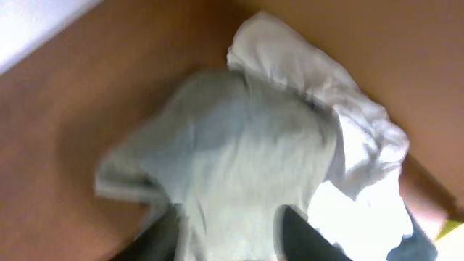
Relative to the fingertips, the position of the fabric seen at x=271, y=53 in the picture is higher.
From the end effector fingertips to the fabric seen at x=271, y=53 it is 15.9 in.
